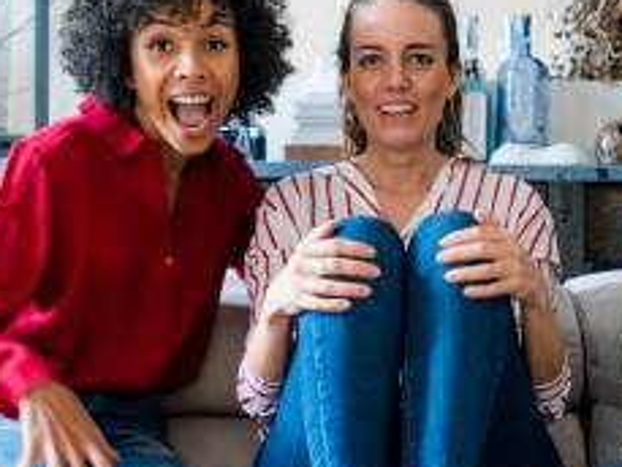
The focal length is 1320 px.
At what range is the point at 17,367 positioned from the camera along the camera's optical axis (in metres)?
1.39

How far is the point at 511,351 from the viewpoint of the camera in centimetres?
137

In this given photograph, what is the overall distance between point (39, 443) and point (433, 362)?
0.41 m

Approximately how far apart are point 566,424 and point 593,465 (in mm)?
65

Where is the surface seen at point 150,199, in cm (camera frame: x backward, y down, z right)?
(-160, -4, -19)

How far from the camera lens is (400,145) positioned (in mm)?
1613

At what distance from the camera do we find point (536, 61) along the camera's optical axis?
262cm

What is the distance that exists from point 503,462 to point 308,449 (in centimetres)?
22

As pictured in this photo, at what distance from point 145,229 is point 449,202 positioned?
1.21ft

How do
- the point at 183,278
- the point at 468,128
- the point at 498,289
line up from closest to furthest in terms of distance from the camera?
the point at 498,289, the point at 183,278, the point at 468,128

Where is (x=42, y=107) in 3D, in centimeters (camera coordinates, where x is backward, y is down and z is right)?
(-288, -27, -57)

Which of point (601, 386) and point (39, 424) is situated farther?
point (601, 386)

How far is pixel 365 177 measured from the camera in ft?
5.43

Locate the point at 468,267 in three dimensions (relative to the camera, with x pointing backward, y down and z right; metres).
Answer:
(-1.31, 0.03, 0.16)

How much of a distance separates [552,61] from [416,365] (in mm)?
1607

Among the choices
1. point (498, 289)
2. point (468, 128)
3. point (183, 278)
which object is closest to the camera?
point (498, 289)

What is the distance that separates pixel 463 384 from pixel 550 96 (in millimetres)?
1486

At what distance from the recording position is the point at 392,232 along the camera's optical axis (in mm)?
1373

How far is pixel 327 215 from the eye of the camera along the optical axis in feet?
5.27

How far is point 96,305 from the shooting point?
158cm

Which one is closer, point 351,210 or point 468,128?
point 351,210

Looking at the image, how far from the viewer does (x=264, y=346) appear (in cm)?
144

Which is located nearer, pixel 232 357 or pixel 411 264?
pixel 411 264
